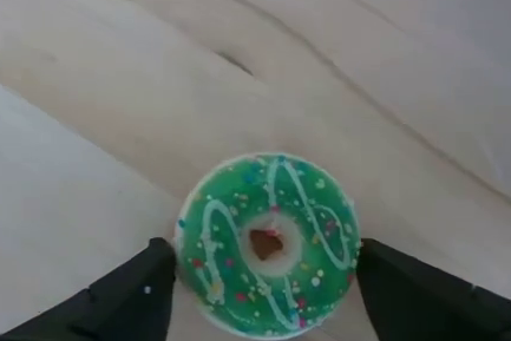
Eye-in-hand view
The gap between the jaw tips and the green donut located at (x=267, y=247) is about 1.2 cm.
